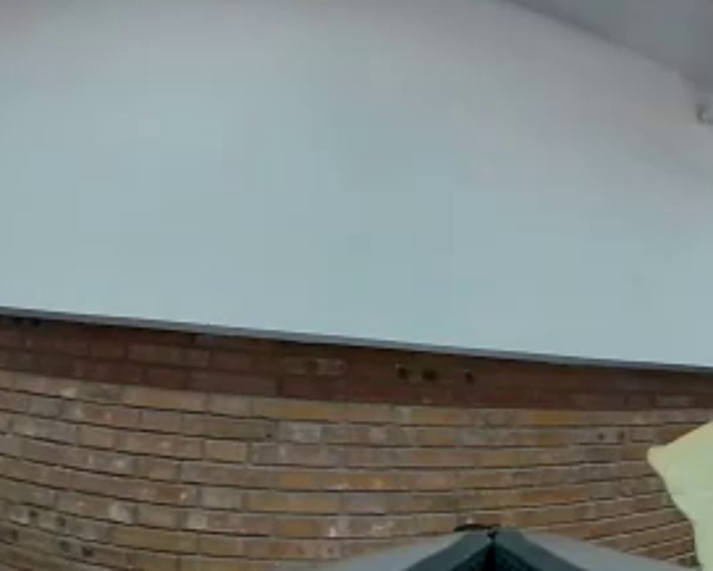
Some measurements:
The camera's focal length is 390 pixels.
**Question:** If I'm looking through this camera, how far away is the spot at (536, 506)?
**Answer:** 0.898 meters

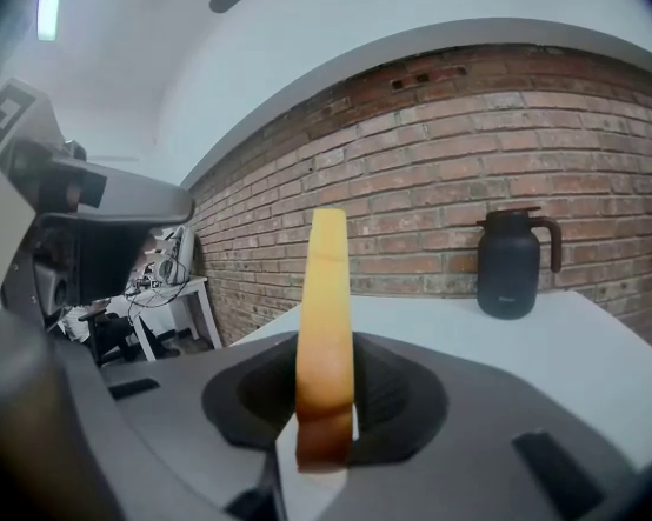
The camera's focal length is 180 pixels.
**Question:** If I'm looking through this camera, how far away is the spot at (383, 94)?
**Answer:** 0.371 meters

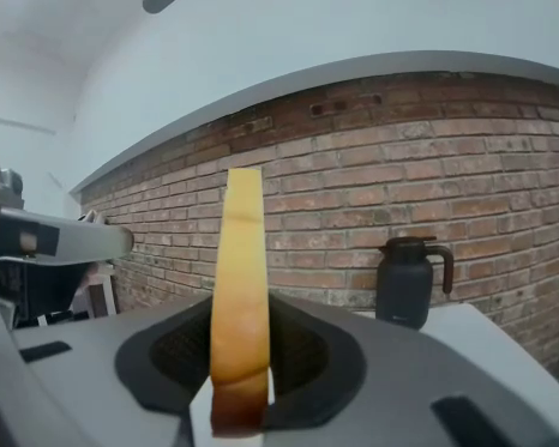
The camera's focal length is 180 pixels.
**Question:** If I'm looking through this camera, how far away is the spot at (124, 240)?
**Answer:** 0.108 meters

